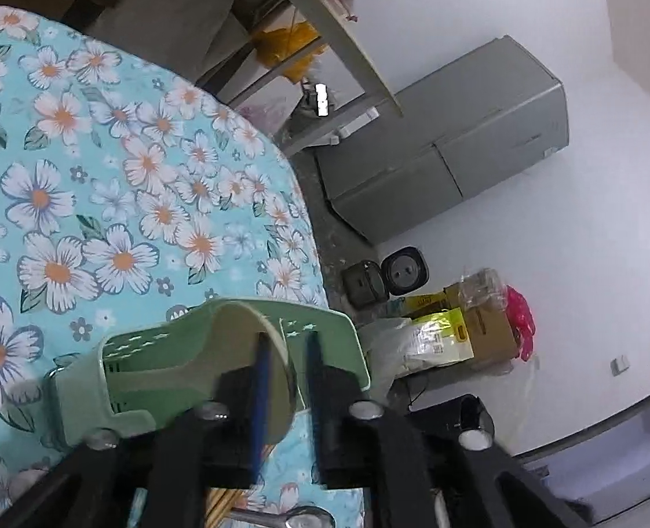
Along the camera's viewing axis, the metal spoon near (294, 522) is 1.0 feet out.
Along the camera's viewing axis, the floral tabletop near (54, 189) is 0.7 feet out.
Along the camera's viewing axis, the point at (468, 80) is 6.1 feet out.
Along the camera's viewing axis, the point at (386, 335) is 4.8 feet out.
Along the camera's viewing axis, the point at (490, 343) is 5.5 feet out.
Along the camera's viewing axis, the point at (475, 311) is 5.7 feet out.
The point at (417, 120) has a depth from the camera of 6.5 feet.
